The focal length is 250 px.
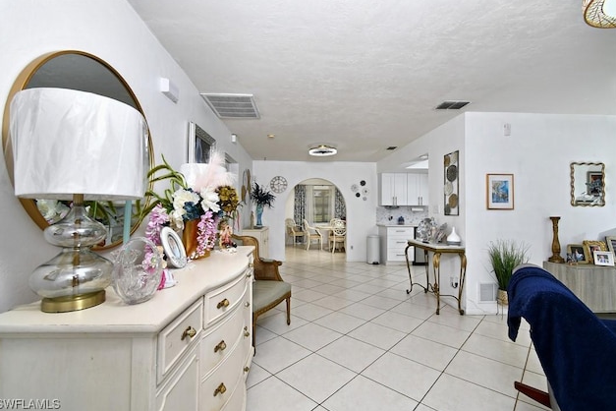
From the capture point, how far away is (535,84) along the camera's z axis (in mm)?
2395

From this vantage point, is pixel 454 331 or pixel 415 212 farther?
pixel 415 212

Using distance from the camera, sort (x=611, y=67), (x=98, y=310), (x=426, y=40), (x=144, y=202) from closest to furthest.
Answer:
(x=98, y=310), (x=144, y=202), (x=426, y=40), (x=611, y=67)

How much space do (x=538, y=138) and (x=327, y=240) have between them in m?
6.74

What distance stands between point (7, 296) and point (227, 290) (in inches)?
28.9

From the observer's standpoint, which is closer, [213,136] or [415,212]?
[213,136]

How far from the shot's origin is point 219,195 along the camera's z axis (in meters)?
1.51

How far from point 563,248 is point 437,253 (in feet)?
5.17

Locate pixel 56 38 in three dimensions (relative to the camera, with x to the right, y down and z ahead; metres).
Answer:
(-1.01, -0.67, 1.00)

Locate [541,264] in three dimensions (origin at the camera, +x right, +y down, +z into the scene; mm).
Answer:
(2867, 718, 3087)

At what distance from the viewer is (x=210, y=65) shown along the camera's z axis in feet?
6.73

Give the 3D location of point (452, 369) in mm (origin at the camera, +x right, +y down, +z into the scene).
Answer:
(1141, 1295, 1984)

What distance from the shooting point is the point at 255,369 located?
1967 millimetres

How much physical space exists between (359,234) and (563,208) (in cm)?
374

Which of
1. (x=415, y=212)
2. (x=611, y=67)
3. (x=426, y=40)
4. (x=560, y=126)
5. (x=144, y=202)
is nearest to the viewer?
(x=144, y=202)

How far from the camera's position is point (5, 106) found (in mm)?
821

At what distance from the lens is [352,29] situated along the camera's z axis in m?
1.65

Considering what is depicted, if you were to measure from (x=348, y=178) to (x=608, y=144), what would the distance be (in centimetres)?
417

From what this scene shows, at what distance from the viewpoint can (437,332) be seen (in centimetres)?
259

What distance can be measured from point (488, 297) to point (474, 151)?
1.81 meters

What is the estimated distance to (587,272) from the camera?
9.12 feet

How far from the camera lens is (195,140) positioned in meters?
2.32

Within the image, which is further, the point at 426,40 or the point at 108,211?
the point at 426,40
